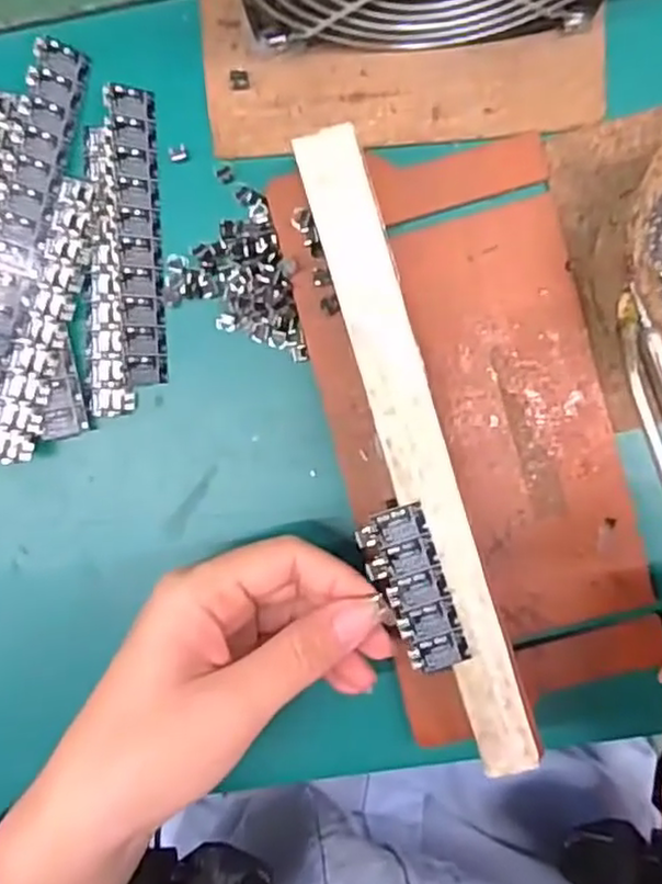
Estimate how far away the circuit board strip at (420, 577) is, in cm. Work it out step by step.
Edges: (385, 510), (440, 671)
Physical size ≈ 5.6 cm
Apparent size = √((440 - 385)² + (671 - 510)²) = 170 px
Focal length ≈ 730 px
Distance = focal length × physical size / apparent size = 730 × 5.6 / 170 = 24.0 cm
